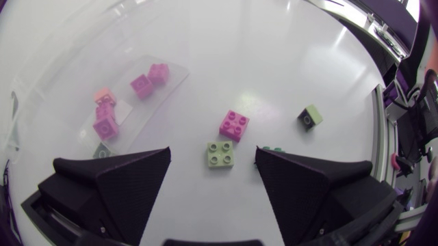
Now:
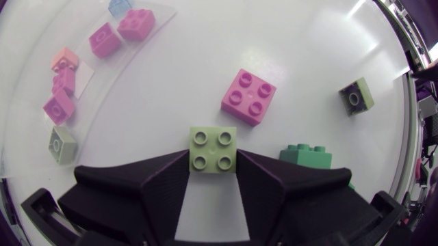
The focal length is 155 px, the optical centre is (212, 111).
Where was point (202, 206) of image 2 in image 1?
[210, 189]
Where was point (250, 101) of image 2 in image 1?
[235, 126]
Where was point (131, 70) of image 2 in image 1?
[162, 110]
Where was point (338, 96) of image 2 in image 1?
[297, 120]
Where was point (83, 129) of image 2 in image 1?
[125, 145]
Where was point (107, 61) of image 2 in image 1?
[143, 101]
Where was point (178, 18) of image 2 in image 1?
[191, 77]
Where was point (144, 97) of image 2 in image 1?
[173, 126]
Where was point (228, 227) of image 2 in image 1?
[227, 204]
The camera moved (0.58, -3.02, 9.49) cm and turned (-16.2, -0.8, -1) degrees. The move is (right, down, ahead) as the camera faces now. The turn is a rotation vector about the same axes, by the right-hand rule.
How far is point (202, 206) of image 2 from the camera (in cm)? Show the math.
Match in image 1: (210, 189)
Lens distortion: too large to triangulate
Depth ~ 10.8 cm
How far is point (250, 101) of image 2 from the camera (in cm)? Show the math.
Match in image 1: (235, 126)
Lens distortion: small
With the camera's turn undone = (235, 126) rotated by (16.2, 0.8, 1) degrees = (238, 82)
Parallax in y = 82 - 101 = -19 px
Pixels from centre = 82 - 111 = -29 px
Depth = (focal length * move down - pixels from centre * move ahead) / parallax = (155 * (-3.02) - (-29) * 9.49) / (-19) = (-468.1 - (-275.21)) / (-19) = -192.89 / (-19) = 10.2 cm
